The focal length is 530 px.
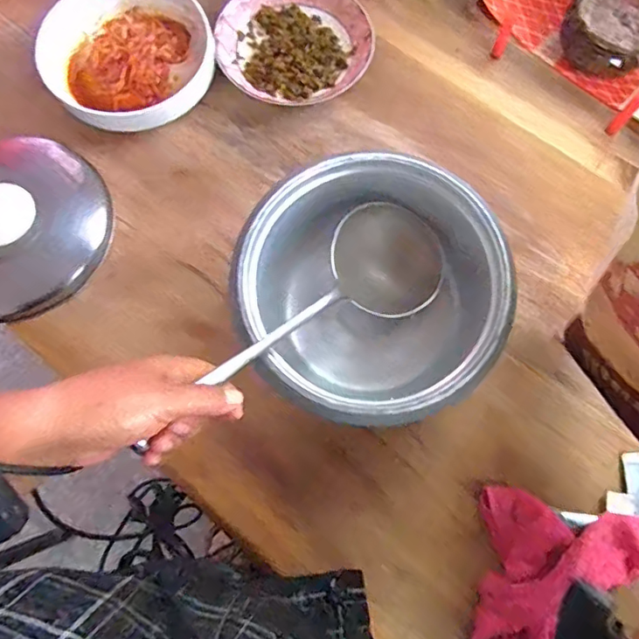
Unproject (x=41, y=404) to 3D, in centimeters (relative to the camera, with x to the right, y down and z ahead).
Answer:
(-16.8, 5.0, 34.4)

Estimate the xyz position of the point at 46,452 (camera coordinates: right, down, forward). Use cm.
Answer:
(-16.2, 7.9, 34.2)

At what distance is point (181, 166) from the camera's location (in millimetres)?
639

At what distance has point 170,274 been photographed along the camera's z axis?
599 millimetres

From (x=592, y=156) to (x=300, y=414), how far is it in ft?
1.560

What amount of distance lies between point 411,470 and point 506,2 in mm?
613

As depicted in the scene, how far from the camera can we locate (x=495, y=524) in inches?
20.57

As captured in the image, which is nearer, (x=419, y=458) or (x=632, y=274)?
(x=632, y=274)

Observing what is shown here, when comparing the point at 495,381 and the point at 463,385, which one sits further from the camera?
the point at 495,381

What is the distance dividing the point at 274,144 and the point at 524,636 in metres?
0.577

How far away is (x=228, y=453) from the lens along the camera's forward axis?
21.85 inches

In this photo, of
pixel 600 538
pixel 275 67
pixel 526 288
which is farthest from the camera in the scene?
pixel 275 67

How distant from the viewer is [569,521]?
0.516 meters

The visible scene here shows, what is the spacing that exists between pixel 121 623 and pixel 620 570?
17.48 inches

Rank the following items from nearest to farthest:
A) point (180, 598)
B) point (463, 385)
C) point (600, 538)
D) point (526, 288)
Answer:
1. point (180, 598)
2. point (463, 385)
3. point (600, 538)
4. point (526, 288)

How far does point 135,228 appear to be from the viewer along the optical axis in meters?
0.617

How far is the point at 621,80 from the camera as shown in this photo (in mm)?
635

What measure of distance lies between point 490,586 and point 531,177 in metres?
0.463

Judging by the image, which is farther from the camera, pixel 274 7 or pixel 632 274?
pixel 274 7

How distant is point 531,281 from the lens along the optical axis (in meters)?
0.584

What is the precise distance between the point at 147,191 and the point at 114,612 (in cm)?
45.3

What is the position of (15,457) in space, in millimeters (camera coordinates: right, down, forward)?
(-175, 79, 332)

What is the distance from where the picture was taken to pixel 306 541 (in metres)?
0.549
